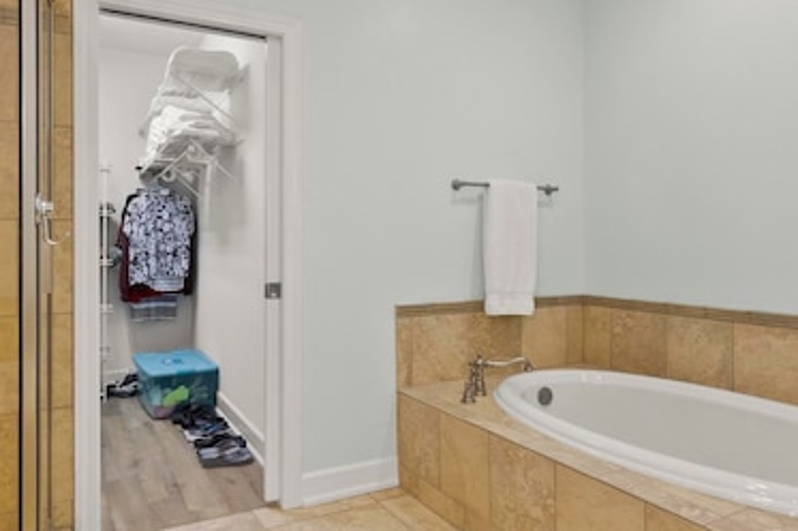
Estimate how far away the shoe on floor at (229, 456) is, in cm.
299.5
